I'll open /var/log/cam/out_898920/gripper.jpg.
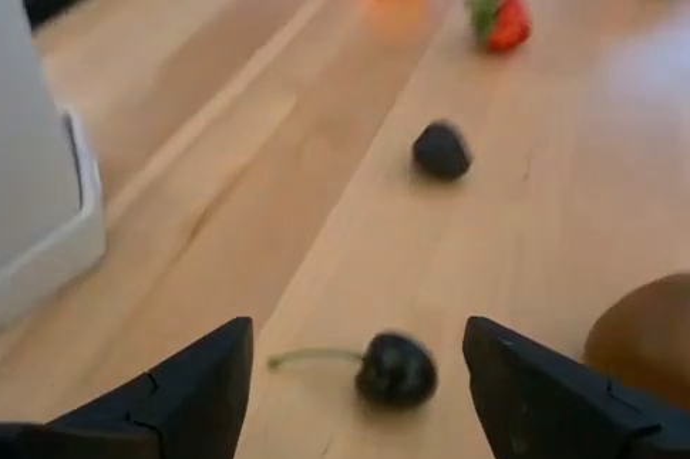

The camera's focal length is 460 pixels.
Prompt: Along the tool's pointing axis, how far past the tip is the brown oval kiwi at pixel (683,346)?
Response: roughly 0.009 metres

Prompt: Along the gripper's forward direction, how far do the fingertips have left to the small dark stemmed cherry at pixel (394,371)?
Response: roughly 0.026 metres

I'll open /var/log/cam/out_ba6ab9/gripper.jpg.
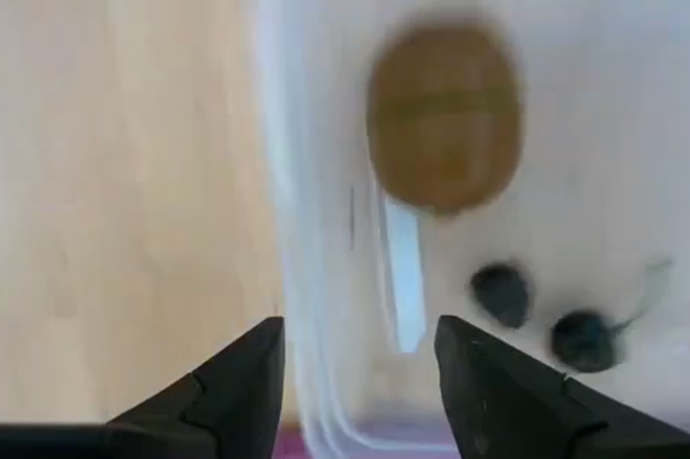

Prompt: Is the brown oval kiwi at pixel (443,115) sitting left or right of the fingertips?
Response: right

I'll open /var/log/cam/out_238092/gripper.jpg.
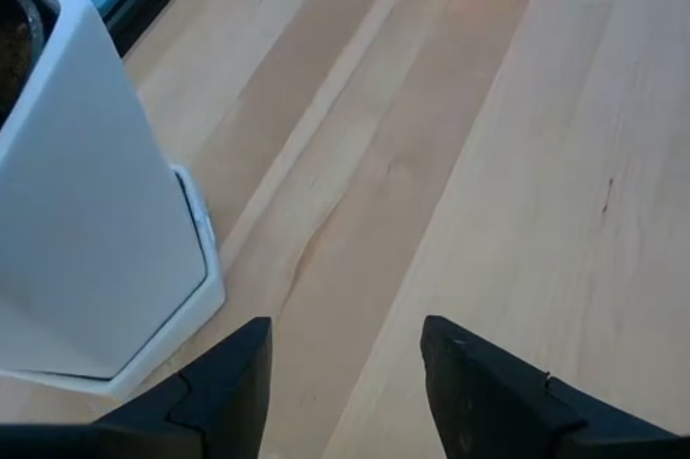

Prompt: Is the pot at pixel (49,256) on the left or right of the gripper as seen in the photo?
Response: left

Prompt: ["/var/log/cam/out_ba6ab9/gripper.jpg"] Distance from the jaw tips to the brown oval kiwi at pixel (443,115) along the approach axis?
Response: roughly 0.052 metres

